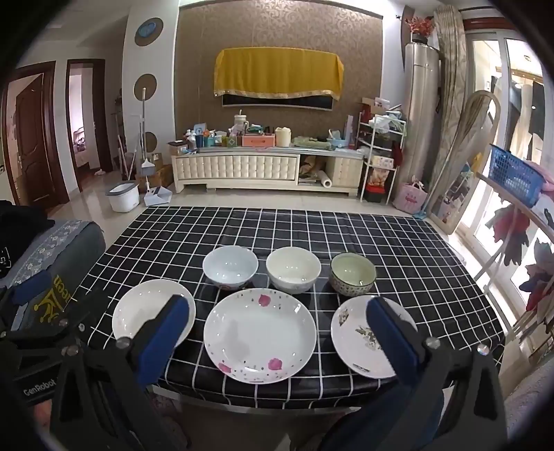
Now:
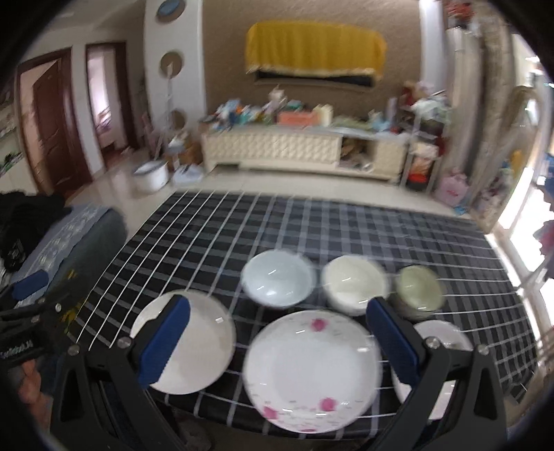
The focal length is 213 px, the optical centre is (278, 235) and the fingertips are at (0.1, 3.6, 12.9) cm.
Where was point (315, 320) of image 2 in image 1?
[261, 296]
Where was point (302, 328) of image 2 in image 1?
[250, 303]
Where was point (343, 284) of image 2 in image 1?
[286, 269]
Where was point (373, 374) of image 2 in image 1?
[314, 340]
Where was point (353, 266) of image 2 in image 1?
[294, 255]
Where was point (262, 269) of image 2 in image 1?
[217, 260]
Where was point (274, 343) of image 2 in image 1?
[227, 315]
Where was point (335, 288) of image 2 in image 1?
[280, 273]
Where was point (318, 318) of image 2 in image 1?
[263, 295]
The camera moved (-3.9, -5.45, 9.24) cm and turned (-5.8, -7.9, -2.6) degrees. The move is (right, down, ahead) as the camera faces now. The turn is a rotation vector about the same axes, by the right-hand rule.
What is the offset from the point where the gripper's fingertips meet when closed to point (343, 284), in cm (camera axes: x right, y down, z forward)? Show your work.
Same point in image 1: (286, 269)
Lens distortion: small
Without the rotation = (286, 269) rotated by (5.8, 7.9, 2.6) degrees = (314, 248)
Disparity in y = 248 - 284 = -36 px
Pixels from centre = 248 - 235 = 13 px
Depth = (focal length * move down - pixels from centre * move ahead) / disparity = (213 * (-5.45) - 13 * 9.24) / (-36) = (-1160.85 - 120.12) / (-36) = -1280.97 / (-36) = 35.6 cm
Right of the camera ≈ 11.7 cm
Down from the camera ≈ 8.6 cm
Offset = (right, down, depth) - fingertips = (11.7, 8.6, 35.6) - (0.1, 3.6, 12.9) = (11.6, 5.0, 22.7) cm
Would closing now pinch that exact spot? no
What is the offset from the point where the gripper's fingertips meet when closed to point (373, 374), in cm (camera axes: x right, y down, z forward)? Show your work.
Same point in image 1: (314, 340)
Lens distortion: too large to triangulate
Estimated depth ≈ 22.1 cm
Right of the camera ≈ 13.0 cm
Down from the camera ≈ 18.8 cm
Offset = (right, down, depth) - fingertips = (13.0, 18.8, 22.1) - (0.1, 3.6, 12.9) = (12.9, 15.2, 9.2) cm
Would closing now pinch that exact spot? no
